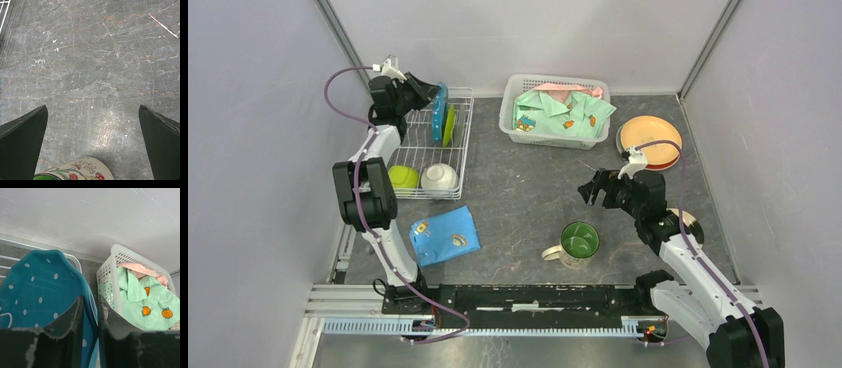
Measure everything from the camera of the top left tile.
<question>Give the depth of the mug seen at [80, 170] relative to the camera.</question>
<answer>Roughly 216 mm.</answer>
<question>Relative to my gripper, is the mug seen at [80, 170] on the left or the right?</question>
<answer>From what I can see, left.</answer>
